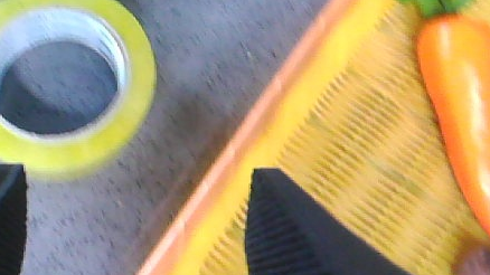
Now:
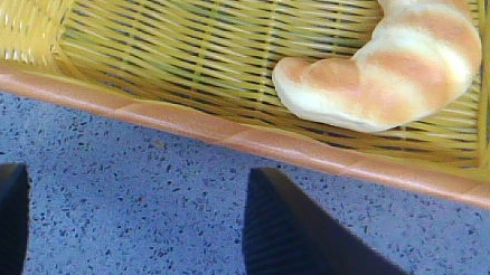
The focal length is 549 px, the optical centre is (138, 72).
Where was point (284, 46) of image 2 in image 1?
out of view
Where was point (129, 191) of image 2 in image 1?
out of view
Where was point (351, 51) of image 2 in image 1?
out of view
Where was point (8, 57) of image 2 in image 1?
out of view
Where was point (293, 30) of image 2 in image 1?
out of view
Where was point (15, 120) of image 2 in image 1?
out of view
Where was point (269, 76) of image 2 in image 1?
out of view
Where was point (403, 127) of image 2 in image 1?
out of view
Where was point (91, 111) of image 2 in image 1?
out of view
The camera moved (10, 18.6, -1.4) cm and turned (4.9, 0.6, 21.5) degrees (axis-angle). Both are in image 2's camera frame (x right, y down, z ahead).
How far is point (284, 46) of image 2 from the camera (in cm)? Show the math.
Same point in image 1: out of view, so can't triangulate
Depth ~ 29.4 cm
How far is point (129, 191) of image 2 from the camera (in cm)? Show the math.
Same point in image 1: out of view, so can't triangulate
Depth ~ 27.3 cm
